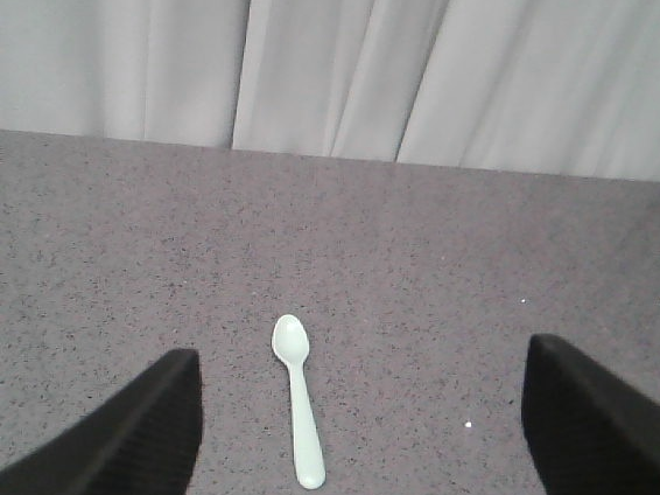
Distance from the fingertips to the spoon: 0.368 meters.
